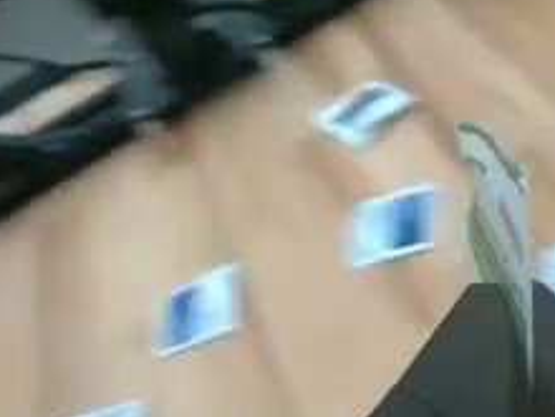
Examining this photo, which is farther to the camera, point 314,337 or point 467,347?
point 314,337

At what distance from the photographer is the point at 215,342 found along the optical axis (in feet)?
1.505

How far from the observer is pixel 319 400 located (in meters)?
0.393

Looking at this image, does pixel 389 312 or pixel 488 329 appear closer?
pixel 488 329

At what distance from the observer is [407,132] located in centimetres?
50.3

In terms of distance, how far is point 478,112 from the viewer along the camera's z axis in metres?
0.483

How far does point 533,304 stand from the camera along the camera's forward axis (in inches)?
3.58

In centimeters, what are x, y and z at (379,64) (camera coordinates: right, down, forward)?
(7.4, -10.2, 57.4)

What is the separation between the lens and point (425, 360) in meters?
0.079

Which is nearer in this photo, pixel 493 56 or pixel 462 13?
pixel 493 56

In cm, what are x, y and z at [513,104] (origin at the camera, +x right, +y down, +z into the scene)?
(14.1, -6.2, 47.0)

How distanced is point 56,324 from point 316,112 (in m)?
0.215

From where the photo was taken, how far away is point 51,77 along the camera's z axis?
83.6cm

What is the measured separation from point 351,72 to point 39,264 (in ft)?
0.838

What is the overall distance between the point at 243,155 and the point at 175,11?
0.132m

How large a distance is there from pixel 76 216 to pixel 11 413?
0.167 m

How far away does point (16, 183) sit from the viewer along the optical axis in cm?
67.1
